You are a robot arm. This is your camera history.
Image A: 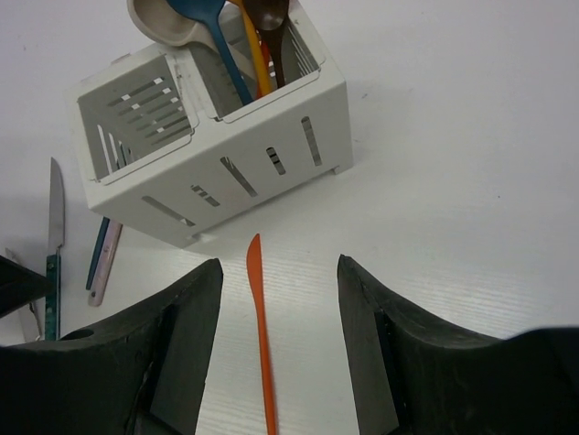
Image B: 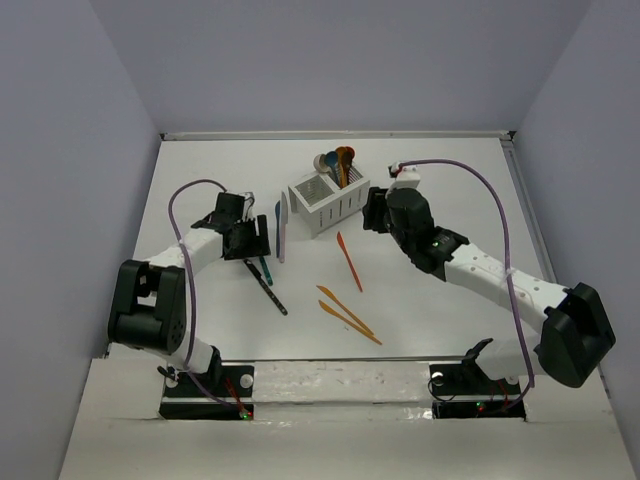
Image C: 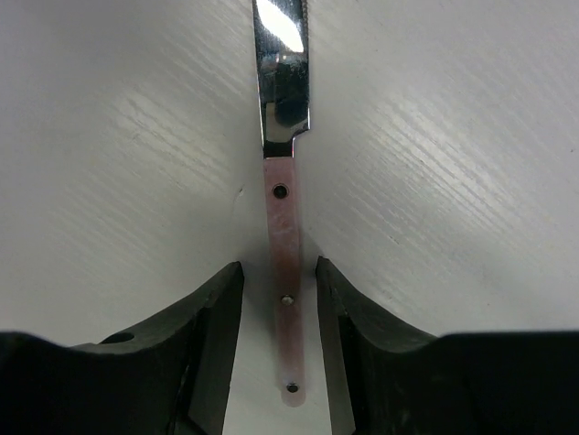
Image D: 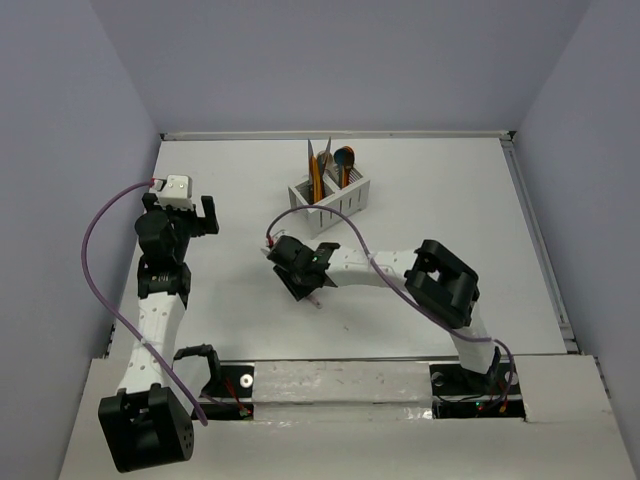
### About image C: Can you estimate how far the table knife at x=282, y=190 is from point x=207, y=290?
Somewhere around 4.8 cm.

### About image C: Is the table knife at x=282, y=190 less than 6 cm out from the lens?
no

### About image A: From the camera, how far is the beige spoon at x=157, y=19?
The beige spoon at x=157, y=19 sits about 23.9 cm away.

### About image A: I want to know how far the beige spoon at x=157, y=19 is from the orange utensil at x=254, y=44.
roughly 6.6 cm

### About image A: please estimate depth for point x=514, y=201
It's about 30.9 cm away.

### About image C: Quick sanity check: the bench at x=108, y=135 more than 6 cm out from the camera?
yes

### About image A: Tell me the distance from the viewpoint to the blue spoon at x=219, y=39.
Around 24.9 cm.

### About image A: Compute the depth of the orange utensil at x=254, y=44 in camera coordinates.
Roughly 25.8 cm from the viewpoint.

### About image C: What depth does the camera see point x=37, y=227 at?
The depth is 14.8 cm.

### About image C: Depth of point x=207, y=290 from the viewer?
About 10.5 cm.

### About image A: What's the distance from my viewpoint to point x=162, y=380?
Close to 8.1 cm.

